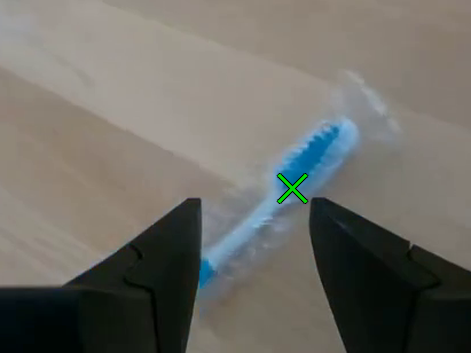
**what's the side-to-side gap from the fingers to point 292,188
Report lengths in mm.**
right: 14 mm

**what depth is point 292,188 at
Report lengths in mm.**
126 mm

